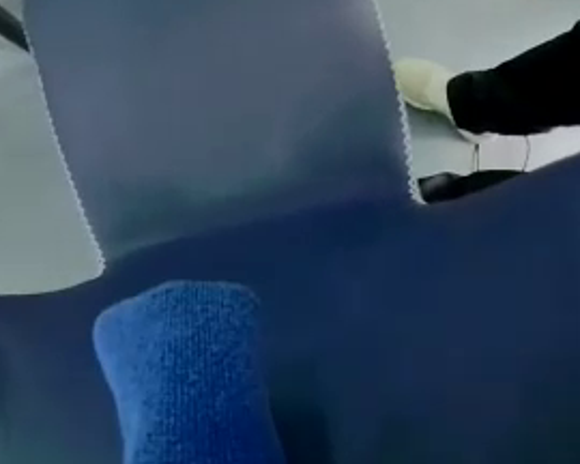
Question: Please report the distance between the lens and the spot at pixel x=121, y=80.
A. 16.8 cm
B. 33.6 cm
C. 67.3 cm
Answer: B. 33.6 cm

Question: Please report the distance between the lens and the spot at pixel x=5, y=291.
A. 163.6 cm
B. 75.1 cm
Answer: B. 75.1 cm

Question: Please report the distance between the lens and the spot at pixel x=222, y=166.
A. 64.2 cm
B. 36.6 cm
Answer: B. 36.6 cm

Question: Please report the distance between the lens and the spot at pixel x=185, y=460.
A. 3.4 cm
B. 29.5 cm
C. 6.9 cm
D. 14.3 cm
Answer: C. 6.9 cm

